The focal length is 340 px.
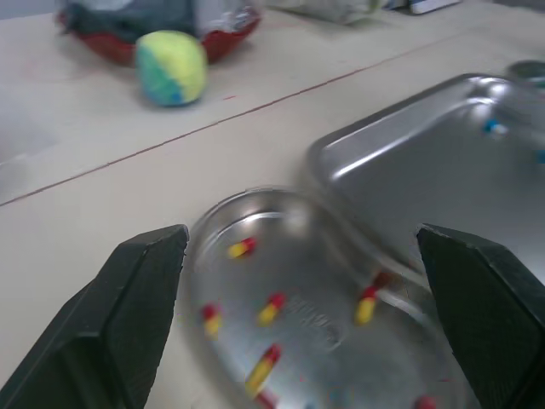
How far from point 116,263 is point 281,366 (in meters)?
0.13

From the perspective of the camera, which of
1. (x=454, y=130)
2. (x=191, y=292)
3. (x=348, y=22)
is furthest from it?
(x=348, y=22)

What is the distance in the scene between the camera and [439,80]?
405 mm

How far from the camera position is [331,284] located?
0.665 feet

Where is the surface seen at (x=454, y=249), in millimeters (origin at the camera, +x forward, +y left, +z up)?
(81, -44, -10)

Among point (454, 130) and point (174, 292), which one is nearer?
point (174, 292)

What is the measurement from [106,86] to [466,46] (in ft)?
1.64

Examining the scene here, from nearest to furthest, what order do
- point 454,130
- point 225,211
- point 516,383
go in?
1. point 516,383
2. point 225,211
3. point 454,130

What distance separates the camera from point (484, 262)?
0.231 ft

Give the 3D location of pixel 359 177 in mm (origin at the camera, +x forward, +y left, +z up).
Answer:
(274, -70, 23)

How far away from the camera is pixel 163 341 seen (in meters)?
0.08

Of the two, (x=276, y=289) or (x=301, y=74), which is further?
(x=301, y=74)

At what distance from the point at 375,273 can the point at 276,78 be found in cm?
27.1

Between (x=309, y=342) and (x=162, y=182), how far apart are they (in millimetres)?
157

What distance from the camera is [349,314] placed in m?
0.19

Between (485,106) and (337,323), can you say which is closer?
(337,323)

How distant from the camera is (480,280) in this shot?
2.80 inches

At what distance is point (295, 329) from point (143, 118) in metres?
0.24

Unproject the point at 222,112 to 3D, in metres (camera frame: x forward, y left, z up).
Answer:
(0.329, 0.050, 0.091)

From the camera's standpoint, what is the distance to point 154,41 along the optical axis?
0.29 m

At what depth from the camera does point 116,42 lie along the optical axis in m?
0.34

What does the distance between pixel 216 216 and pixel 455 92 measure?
30.7 cm

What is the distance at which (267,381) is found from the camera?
0.16m
